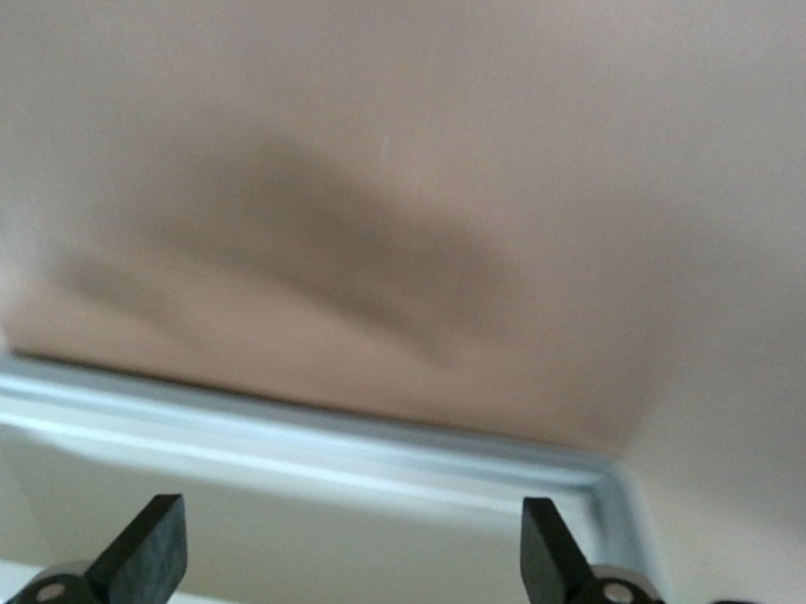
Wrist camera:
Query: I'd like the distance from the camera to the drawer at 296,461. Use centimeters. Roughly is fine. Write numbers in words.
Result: Twenty-two centimetres
